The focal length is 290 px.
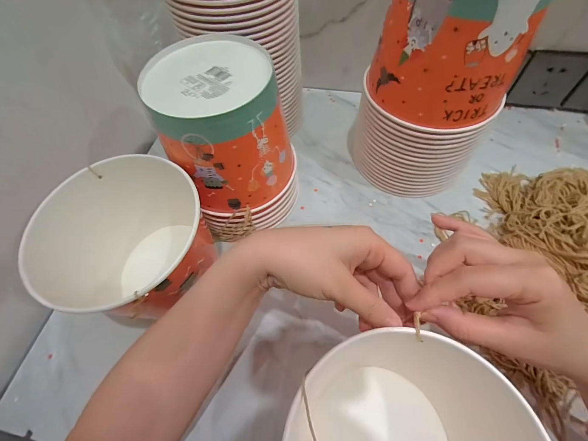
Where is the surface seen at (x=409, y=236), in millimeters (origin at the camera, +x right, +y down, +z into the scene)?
(156, 22, 398)

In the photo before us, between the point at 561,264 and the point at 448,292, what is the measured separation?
0.195 m

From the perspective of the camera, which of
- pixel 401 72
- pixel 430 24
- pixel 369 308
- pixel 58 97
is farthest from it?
pixel 58 97

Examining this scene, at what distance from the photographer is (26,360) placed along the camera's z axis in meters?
0.353

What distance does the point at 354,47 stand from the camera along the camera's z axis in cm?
47.7

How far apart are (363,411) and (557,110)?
569 millimetres

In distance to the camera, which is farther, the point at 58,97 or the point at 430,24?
the point at 58,97

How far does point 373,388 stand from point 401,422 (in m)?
0.038

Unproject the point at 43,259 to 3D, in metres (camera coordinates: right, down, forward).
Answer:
(-0.230, 0.036, 0.271)

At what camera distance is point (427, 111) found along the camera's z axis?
313mm

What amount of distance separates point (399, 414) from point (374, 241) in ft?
0.632

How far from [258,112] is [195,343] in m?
0.207

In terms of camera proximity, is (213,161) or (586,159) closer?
(213,161)

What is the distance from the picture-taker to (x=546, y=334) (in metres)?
0.193

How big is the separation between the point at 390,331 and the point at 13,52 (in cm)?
45.4

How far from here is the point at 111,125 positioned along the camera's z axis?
42.7 centimetres

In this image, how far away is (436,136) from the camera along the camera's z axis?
33.7 centimetres

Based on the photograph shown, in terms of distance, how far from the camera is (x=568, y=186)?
389 mm

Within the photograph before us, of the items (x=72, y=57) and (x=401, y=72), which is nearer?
(x=401, y=72)

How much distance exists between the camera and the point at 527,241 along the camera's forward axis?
0.337 metres

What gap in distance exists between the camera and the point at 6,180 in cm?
31.7

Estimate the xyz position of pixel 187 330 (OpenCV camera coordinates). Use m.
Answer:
(-0.080, 0.084, 0.224)

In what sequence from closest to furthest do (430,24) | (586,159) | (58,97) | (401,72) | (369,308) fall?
(369,308) → (430,24) → (401,72) → (58,97) → (586,159)
